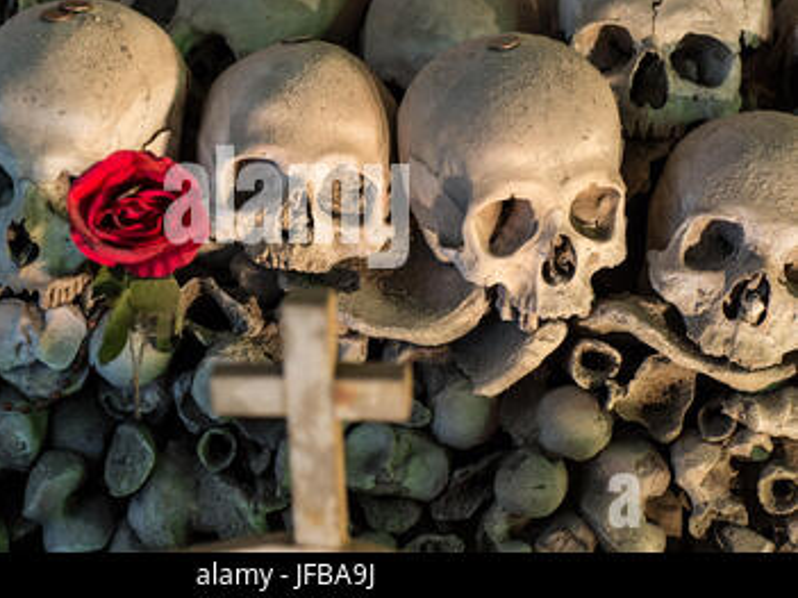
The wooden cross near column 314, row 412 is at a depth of 102.8 centimetres.
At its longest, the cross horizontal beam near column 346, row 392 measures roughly 10.4 centimetres.
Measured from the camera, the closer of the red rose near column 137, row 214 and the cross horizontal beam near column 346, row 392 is the cross horizontal beam.
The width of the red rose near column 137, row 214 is 8.9 centimetres.
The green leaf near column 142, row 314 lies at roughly 129.6 centimetres from the camera.
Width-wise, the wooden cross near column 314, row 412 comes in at 13.7 centimetres.
